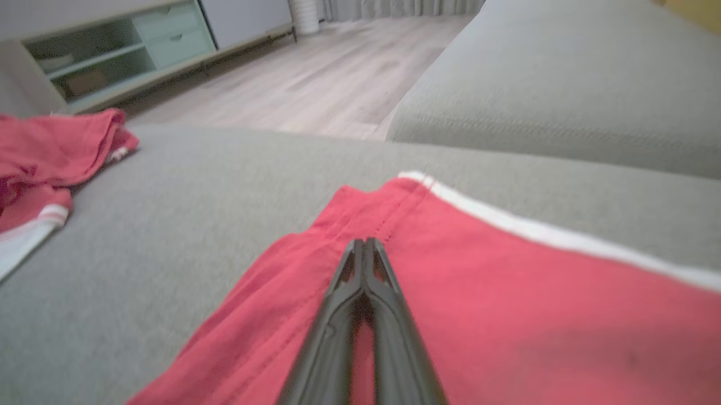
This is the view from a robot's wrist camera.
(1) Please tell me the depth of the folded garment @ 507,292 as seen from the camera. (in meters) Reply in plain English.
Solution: The folded garment @ 507,292 sits 0.117 meters from the camera.
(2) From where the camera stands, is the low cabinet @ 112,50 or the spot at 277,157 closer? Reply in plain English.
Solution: Weighing the low cabinet @ 112,50 against the spot at 277,157 for camera distance, the nearer is the spot at 277,157.
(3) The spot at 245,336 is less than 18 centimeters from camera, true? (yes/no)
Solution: Yes.
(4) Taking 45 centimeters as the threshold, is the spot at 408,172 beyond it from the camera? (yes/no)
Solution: No.
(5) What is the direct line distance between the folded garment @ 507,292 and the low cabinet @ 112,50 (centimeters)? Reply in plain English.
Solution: The real-world distance between the folded garment @ 507,292 and the low cabinet @ 112,50 is approximately 223.5 centimeters.
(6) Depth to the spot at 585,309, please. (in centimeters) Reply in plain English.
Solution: The distance between the lens and the spot at 585,309 is 10.8 centimeters.
